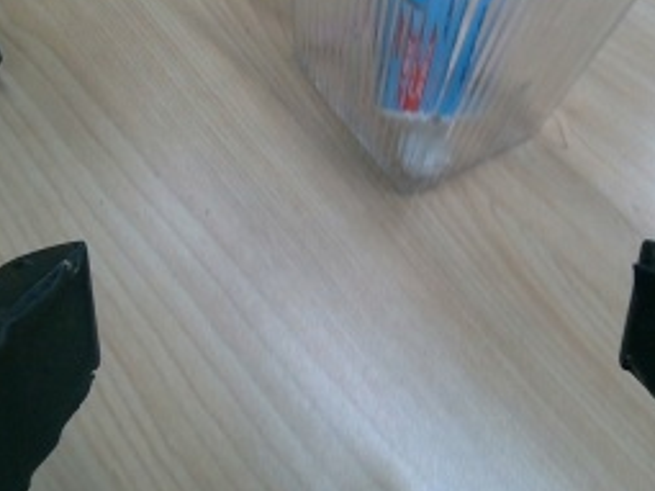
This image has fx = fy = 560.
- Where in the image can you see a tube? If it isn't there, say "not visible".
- (422, 8)
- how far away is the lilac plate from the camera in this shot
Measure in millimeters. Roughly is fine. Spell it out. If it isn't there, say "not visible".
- not visible
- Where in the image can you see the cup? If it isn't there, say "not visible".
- (486, 62)
